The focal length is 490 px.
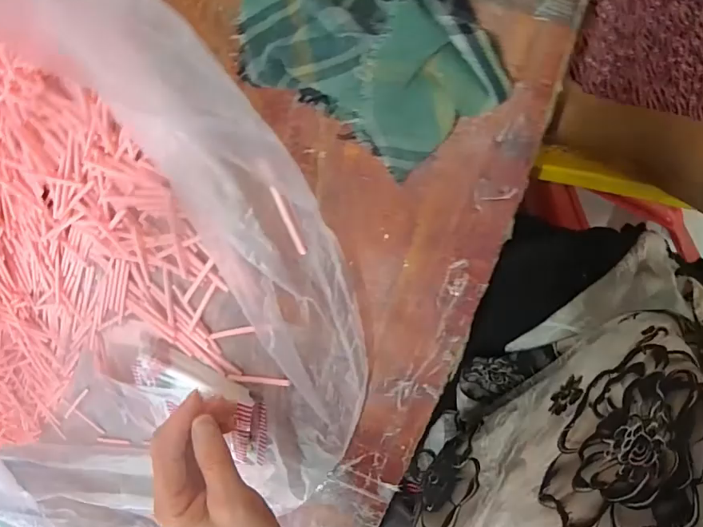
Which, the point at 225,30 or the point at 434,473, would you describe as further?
the point at 434,473

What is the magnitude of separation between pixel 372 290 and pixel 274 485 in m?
0.225

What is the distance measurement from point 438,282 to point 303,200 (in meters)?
0.088

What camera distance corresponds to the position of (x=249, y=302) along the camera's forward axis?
30.3cm

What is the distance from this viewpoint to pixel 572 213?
59.2 centimetres

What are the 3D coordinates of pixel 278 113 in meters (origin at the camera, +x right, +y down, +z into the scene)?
(-0.041, -0.083, 0.261)

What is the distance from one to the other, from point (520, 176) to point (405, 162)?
60 millimetres

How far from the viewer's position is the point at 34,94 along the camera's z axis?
260mm

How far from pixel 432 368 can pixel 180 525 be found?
19.2 centimetres

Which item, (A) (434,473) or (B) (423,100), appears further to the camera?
(A) (434,473)

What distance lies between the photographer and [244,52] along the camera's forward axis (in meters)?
0.247

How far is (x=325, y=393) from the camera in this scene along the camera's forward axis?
32.7 centimetres

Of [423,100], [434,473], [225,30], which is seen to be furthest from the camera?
[434,473]

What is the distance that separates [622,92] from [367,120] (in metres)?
0.477

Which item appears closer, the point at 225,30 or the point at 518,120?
the point at 518,120

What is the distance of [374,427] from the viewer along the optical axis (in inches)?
13.18

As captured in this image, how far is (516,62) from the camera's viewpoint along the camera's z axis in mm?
212

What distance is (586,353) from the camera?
0.283 m

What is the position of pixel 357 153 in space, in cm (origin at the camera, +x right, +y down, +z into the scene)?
(0.3, -5.9, 25.8)

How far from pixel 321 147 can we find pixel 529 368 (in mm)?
222

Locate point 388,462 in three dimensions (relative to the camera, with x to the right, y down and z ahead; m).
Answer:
(0.027, 0.150, 0.348)

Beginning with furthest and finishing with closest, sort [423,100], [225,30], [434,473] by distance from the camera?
1. [434,473]
2. [225,30]
3. [423,100]

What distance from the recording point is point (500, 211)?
0.247 metres
